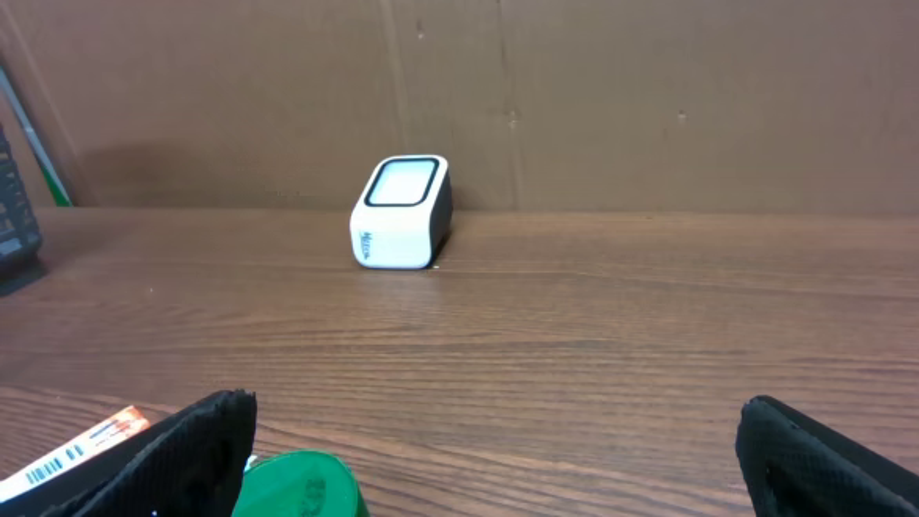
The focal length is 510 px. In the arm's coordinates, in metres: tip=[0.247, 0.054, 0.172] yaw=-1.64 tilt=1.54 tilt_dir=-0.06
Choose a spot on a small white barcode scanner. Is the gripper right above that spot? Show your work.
Small white barcode scanner: pixel (399, 224)
Spot straight below the gripper: below the picture
Error right in the picture ≈ -0.118 m
Error up in the picture ≈ 0.395 m
Picture right, in the arm's axes = (cos(yaw), sin(yaw)) = (cos(-1.64), sin(-1.64)) = (-0.069, -0.998)
Picture up, in the arm's axes = (-sin(yaw), cos(yaw)) = (0.998, -0.069)
Move = error right × picture right + error up × picture up = -0.118 × (-0.069, -0.998) + 0.395 × (0.998, -0.069) = (0.402, 0.091) m
Target = tip + move = (0.247, 0.054) + (0.402, 0.091) = (0.649, 0.145) m
Length of the move = √(0.402² + 0.091²) = 0.412 m
Lined up (within 0.02 m)? 0.412 ≥ 0.02, so no
